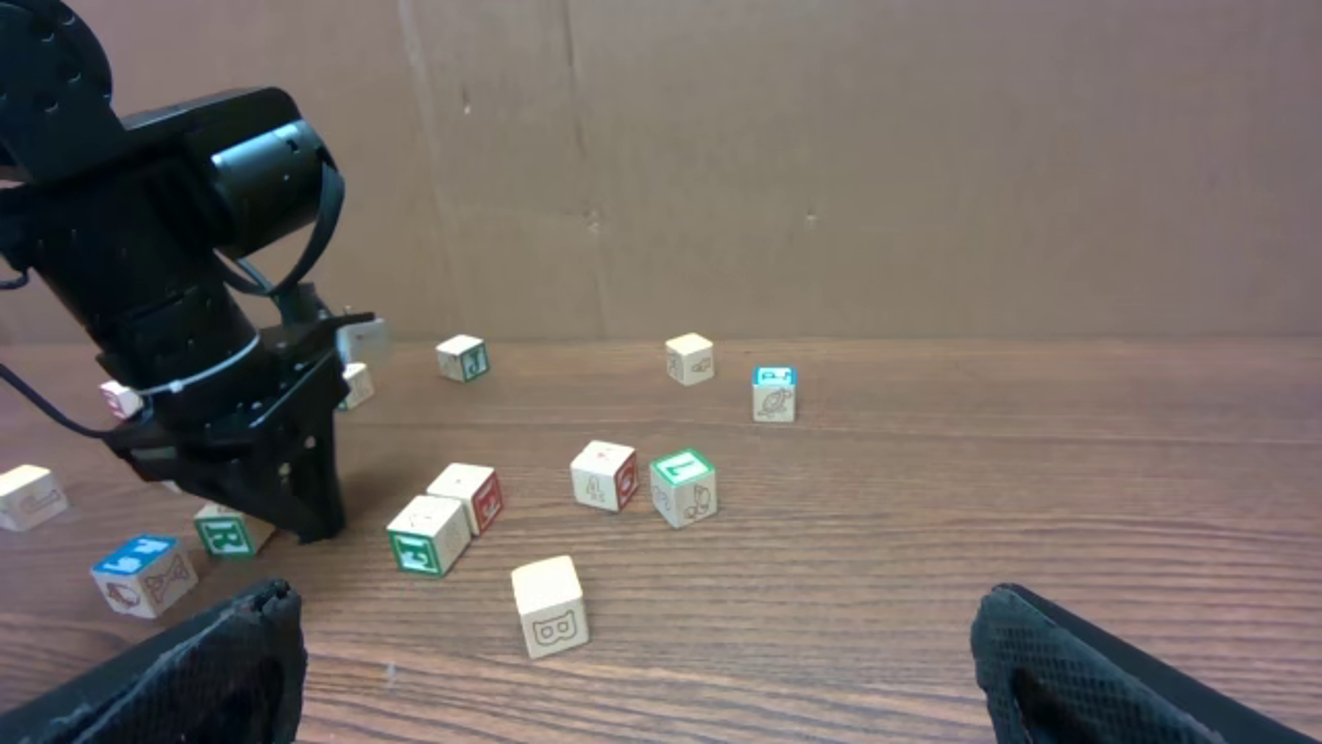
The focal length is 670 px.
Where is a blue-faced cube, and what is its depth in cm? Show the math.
Position in the image: (145, 575)
Edges: (124, 544), (167, 608)
Size in pixels = √((167 - 124)² + (608 - 544)²) = 77 px
Real size ≈ 4.2 cm
Depth = focal length · real size / size in pixels = 670 · 4.2 / 77 = 36.5 cm
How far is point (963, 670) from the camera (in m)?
0.291
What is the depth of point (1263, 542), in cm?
34.5
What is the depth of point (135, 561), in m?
0.356
